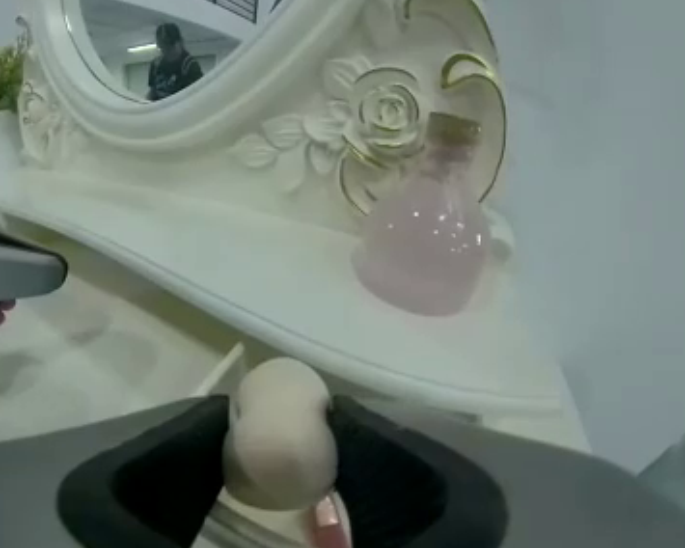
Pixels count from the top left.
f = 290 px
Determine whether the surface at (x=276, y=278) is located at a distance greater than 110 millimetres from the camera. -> Yes.
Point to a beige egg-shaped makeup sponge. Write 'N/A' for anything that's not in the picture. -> (x=276, y=437)
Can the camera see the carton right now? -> No.
